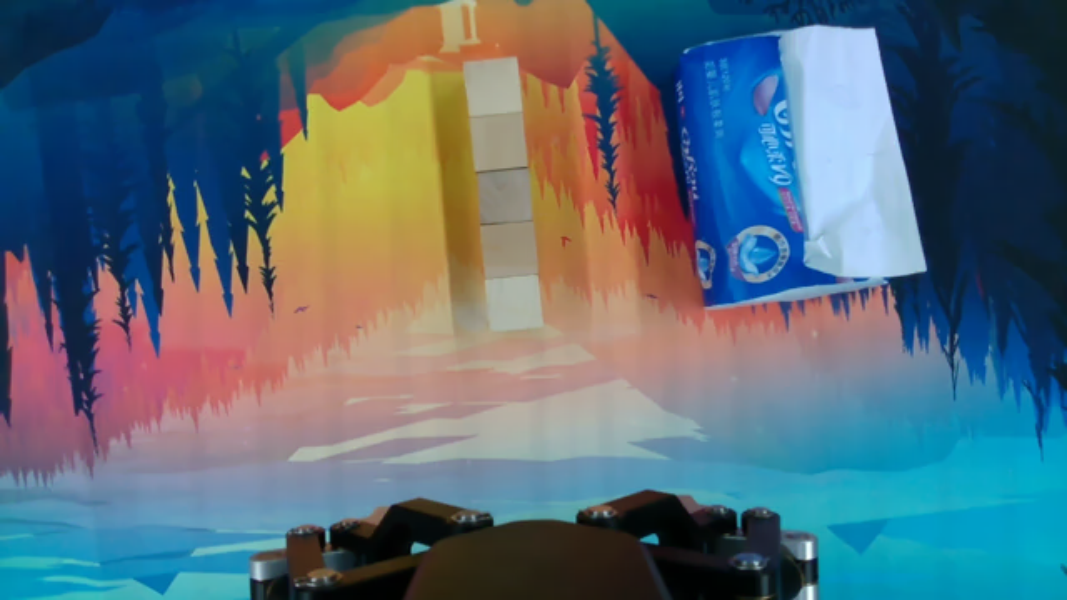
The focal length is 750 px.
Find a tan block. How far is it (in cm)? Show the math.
Position in the image: (497, 132)
Endpoints: (496, 115), (501, 168)
Size in the image = √((501 − 496)² + (168 − 115)²) = 53 px
Real size ≈ 2.9 cm
Distance from the camera = focal length × real size ÷ size in the image = 750 × 2.9 ÷ 53 = 41.0 cm
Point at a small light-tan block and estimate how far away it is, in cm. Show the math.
Position in the image: (490, 75)
Endpoints: (490, 61), (496, 114)
Size in the image = √((496 − 490)² + (114 − 61)²) = 53 px
Real size ≈ 2.9 cm
Distance from the camera = focal length × real size ÷ size in the image = 750 × 2.9 ÷ 53 = 41.0 cm
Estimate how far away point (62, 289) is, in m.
0.434
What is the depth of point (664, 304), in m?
0.441
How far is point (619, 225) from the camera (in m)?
0.439
